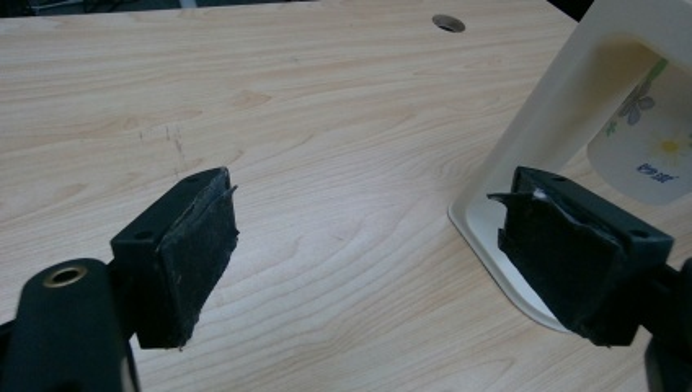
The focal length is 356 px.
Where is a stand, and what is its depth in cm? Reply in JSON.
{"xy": [540, 123], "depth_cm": 20.9}
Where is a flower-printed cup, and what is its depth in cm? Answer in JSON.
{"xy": [653, 147], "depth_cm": 17.5}
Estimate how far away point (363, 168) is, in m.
0.311
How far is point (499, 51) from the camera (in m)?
0.481
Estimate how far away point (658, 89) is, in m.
0.171
